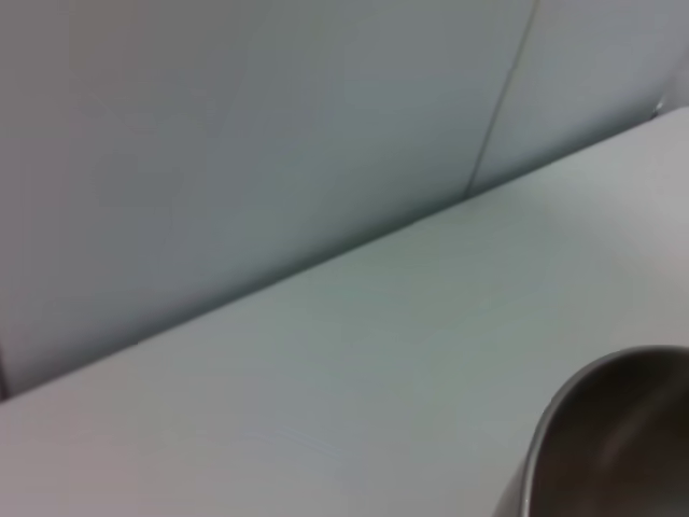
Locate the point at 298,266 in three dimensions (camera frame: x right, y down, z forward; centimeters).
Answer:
(-2.7, 0.4, 46.5)

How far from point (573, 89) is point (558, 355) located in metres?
0.289

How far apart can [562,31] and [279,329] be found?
1.089 feet

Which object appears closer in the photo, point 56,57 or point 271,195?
point 56,57

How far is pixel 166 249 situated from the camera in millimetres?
372

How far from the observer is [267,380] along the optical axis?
380 mm

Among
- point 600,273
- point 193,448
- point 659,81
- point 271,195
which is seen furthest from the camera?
point 659,81

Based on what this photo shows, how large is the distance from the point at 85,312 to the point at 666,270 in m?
0.426

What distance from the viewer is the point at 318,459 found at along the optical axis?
347mm

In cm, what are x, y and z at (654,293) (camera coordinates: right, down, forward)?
(23.7, 2.4, 49.5)

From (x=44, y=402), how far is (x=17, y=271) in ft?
0.250

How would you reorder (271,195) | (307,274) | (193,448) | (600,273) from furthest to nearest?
1. (600,273)
2. (307,274)
3. (271,195)
4. (193,448)

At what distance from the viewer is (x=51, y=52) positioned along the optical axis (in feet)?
0.866

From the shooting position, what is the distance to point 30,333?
1.130ft

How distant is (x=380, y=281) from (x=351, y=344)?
63 mm

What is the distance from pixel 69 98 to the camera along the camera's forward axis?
0.922 feet

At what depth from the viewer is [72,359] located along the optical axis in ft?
1.234

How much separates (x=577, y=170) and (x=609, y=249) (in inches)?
4.48

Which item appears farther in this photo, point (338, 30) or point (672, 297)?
point (672, 297)

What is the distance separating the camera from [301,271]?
45.4 cm

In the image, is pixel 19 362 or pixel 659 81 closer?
pixel 19 362

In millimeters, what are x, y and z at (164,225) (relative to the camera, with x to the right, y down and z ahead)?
(-95, -20, 360)

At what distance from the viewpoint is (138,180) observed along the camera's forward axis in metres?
0.331
